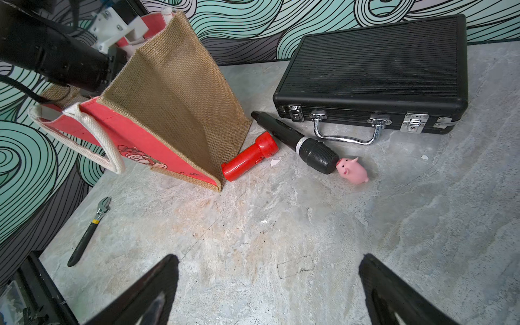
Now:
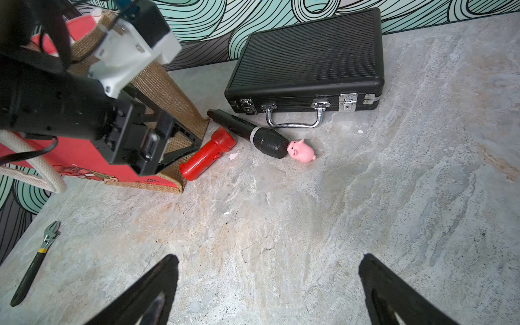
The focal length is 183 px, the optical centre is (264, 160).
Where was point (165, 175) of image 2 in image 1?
[205, 171]
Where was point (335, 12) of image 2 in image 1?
[405, 16]
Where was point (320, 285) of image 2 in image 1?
[363, 324]
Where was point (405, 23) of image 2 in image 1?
[493, 32]
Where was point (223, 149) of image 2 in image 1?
[266, 154]
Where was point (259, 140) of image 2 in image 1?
[306, 152]
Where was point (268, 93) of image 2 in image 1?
[320, 103]
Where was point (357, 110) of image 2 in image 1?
[423, 132]
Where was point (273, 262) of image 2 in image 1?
[311, 285]
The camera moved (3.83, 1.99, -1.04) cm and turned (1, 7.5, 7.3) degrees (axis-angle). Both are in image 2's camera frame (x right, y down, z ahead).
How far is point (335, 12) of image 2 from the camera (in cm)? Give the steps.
Match in image 1: (405, 16)
Lens distortion: small, but non-square pixels can throw off triangulation
Depth ≈ 43.2 cm
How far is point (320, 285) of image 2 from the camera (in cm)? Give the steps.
Match in image 1: (363, 324)
Lens distortion: small, but non-square pixels can throw off triangulation
Depth ≈ 24.1 cm
